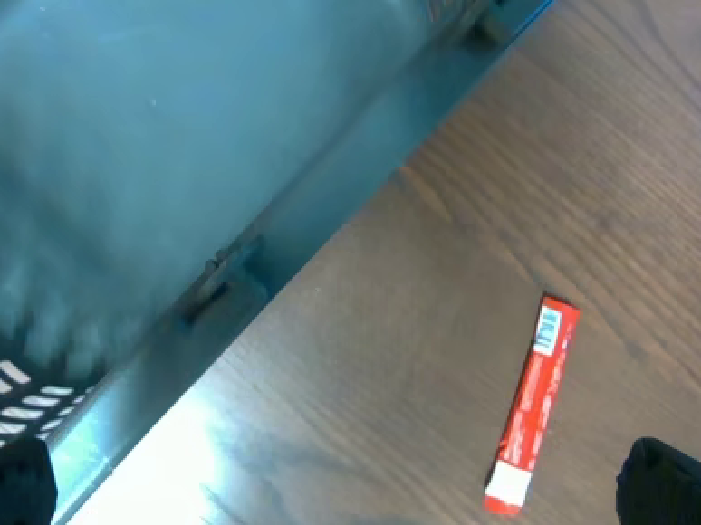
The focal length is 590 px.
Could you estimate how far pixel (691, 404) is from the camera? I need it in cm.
45.0 centimetres.
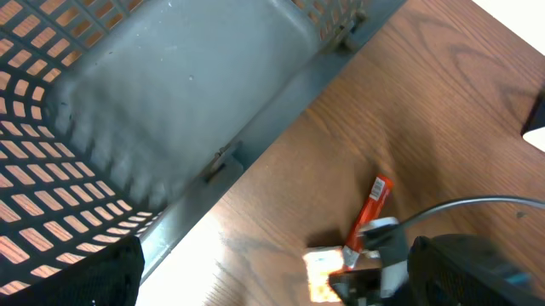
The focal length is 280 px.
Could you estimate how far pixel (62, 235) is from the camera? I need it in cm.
25.2 centimetres.
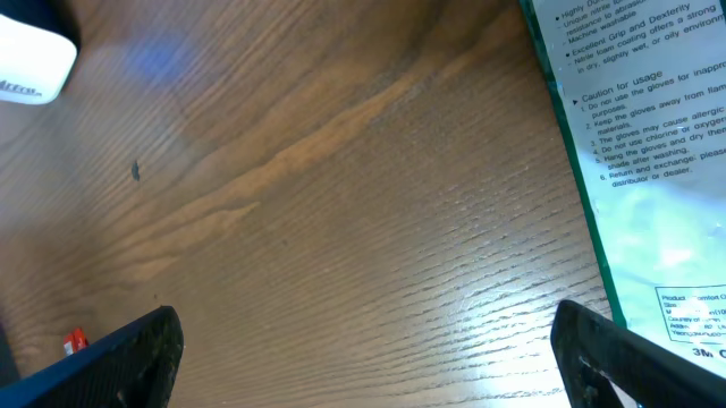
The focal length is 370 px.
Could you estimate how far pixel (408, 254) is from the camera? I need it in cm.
20.4 centimetres.
